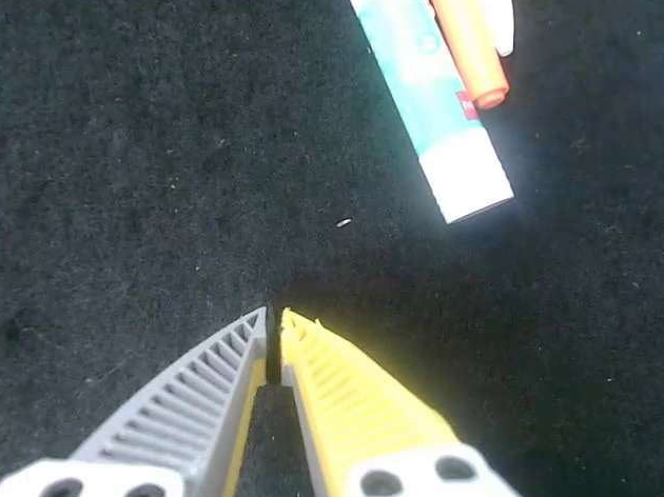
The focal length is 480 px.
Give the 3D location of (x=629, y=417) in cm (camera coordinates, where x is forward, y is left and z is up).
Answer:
(13.9, -8.5, -4.8)

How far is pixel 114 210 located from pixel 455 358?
109 mm

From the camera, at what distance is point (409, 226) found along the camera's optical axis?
0.14 meters

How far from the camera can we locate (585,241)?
0.474ft

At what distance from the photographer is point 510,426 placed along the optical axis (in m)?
0.14

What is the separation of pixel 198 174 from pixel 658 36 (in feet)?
0.50

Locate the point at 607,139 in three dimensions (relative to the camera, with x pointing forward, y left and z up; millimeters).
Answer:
(149, -84, 33)

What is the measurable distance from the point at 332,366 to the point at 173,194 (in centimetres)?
7.3

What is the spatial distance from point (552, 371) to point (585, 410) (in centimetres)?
1.4

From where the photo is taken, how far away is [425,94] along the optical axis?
5.28 inches

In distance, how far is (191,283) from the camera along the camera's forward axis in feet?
0.46

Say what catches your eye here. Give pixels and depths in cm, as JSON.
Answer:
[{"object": "glue stick", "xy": [445, 111], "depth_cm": 13.2}]

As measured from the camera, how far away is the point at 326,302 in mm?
139

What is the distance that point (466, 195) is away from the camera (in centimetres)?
13.1

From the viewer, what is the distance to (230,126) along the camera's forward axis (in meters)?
0.14
